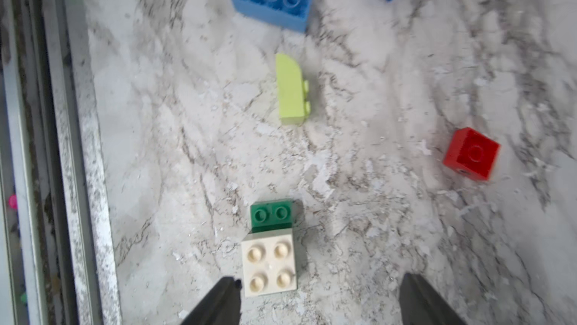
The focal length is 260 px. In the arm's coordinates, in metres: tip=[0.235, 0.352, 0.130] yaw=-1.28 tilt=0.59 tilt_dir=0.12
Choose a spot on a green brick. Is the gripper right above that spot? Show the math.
Green brick: pixel (270, 213)
Going straight down, the gripper lands at: (299, 229)
Offset right in the picture ≈ -0.024 m
Offset up in the picture ≈ 0.015 m
Picture right, in the arm's axes = (cos(yaw), sin(yaw)) = (cos(-1.28), sin(-1.28)) = (0.287, -0.958)
Picture up, in the arm's axes = (-sin(yaw), cos(yaw)) = (0.958, 0.287)
Move = offset right × picture right + offset up × picture up = -0.024 × (0.287, -0.958) + 0.015 × (0.958, 0.287) = (0.007, 0.027) m
New position = tip + move = (0.235, 0.352) + (0.007, 0.027) = (0.242, 0.379) m
Length of the move = √(0.007² + 0.027²) = 0.028 m
Lined up (within 0.02 m)? 0.028 ≥ 0.02, so no
